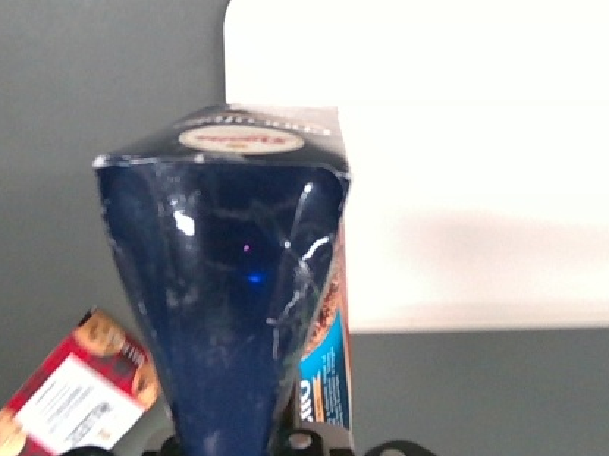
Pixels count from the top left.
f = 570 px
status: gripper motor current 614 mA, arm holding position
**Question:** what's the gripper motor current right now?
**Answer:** 614 mA

**Question:** Let me know the depth of point (x=512, y=249). Give it in millimetres.
**Answer:** 437 mm.

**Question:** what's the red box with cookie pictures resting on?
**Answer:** it's resting on the plain grey surface.

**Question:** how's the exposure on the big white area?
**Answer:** very bright, mostly washed out

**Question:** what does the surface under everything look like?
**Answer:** it's a plain, flat grey surface.

